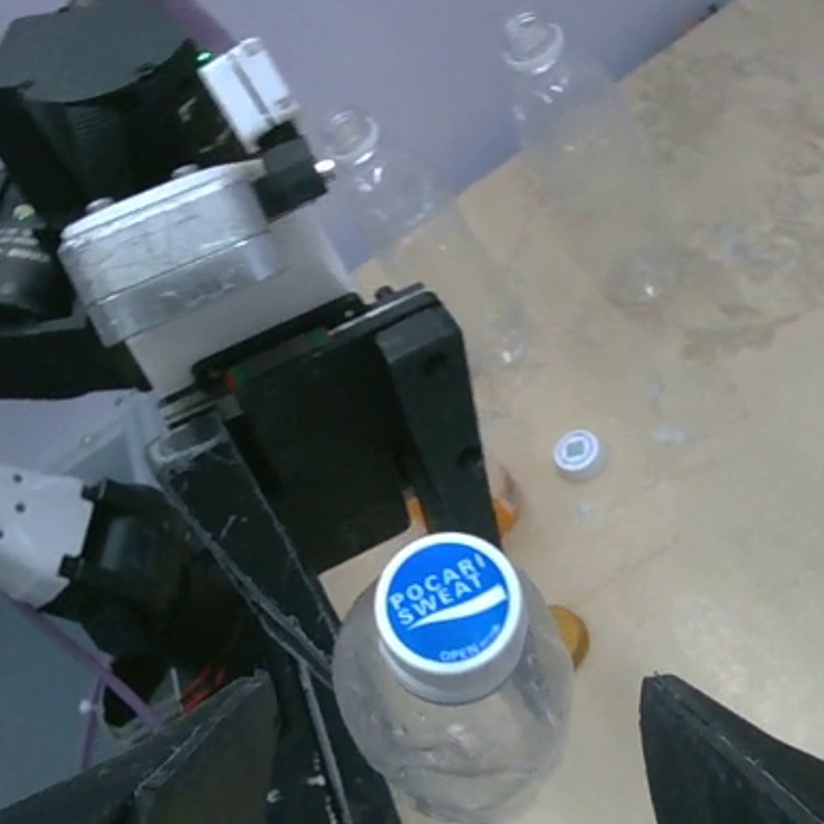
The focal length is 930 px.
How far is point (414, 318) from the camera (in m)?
0.248
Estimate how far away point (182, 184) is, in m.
0.195
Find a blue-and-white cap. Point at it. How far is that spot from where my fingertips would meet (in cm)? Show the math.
Where the fingertips would meet: at (457, 695), depth ≈ 14.6 cm
Blue-and-white cap: at (446, 595), depth ≈ 18.2 cm
Forward = object depth − fingertip depth = 18.2 − 14.6 = 3.6 cm
Right of the fingertips ≈ -0.3 cm
Down from the fingertips ≈ -1.1 cm
Straight-line distance = √(forward² + right² + down²) = √(3.6² + (-0.3)² + (-1.1)²) = 3.8 cm
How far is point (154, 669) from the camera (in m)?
0.622
